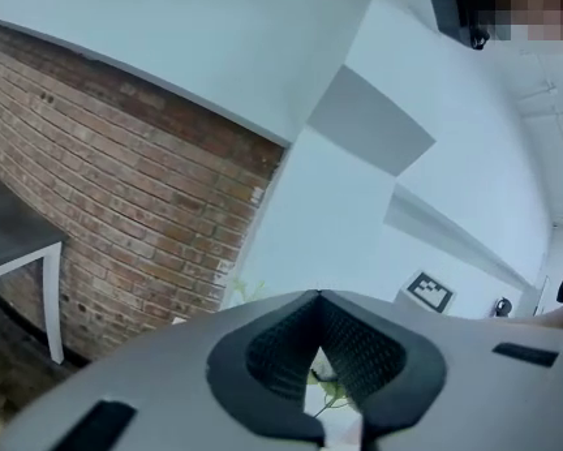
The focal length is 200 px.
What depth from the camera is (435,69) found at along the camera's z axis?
17.72 inches

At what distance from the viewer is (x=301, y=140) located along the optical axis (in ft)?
1.87

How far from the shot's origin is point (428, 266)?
99.4 centimetres

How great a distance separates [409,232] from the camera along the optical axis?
91.4 centimetres

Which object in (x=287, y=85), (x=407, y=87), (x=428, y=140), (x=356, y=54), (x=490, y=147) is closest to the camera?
(x=356, y=54)

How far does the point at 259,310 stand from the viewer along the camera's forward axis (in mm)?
91

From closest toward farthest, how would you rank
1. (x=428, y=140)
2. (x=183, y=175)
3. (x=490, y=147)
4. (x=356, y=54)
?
(x=356, y=54) < (x=428, y=140) < (x=183, y=175) < (x=490, y=147)

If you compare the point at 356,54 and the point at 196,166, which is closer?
the point at 356,54

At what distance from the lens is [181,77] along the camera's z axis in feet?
1.67

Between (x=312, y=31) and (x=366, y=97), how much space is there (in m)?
0.42

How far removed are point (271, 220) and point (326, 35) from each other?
74.9 centimetres

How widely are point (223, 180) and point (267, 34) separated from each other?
56.6 cm

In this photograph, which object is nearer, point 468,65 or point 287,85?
point 287,85

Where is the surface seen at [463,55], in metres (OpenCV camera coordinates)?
(1.209, -1.160, 0.690)

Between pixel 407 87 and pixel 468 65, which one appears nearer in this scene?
pixel 407 87

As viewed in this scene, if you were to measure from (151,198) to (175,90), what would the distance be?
396 millimetres

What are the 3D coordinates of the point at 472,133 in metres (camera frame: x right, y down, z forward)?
(1.151, -0.541, 0.776)

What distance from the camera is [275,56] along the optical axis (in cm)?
54.3

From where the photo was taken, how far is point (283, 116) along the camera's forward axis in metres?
0.59

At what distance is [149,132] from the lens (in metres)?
0.65

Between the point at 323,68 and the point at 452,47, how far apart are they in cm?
110.0

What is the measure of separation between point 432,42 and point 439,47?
55mm

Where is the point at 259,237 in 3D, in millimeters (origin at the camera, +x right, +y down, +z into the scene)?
(-65, 38, 604)
